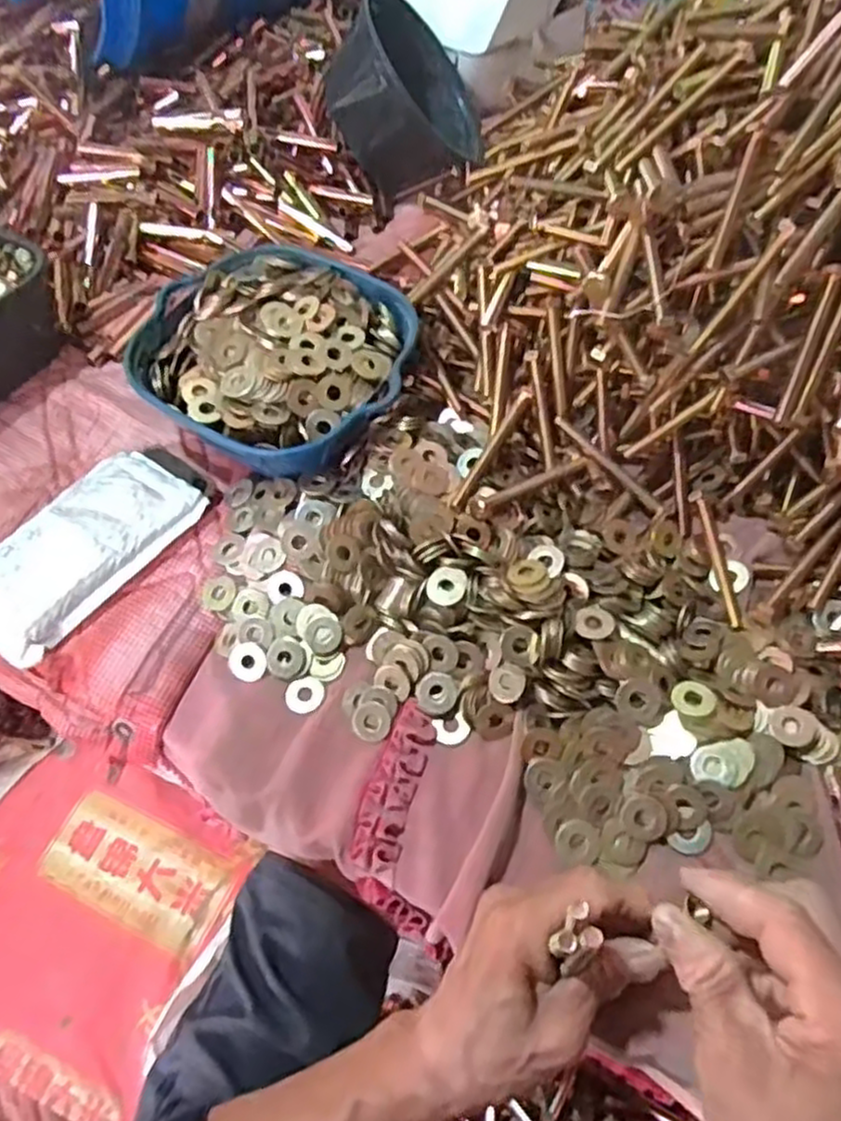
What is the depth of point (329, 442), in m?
0.53
